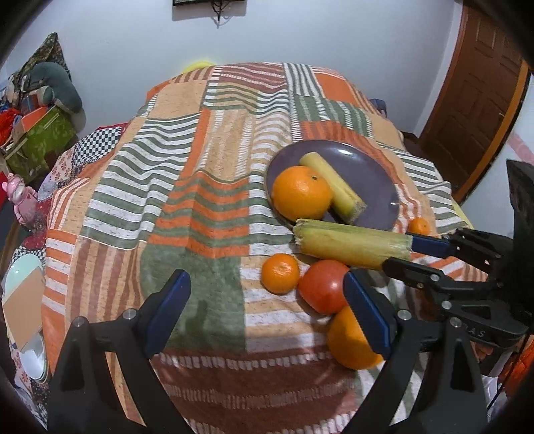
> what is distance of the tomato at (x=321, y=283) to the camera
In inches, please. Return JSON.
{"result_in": 6.1}
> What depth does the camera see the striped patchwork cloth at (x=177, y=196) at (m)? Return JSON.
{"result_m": 0.235}
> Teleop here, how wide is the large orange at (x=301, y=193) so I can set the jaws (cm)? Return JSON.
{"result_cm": 6.4}
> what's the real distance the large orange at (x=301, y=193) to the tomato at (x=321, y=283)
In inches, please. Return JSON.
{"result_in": 3.6}
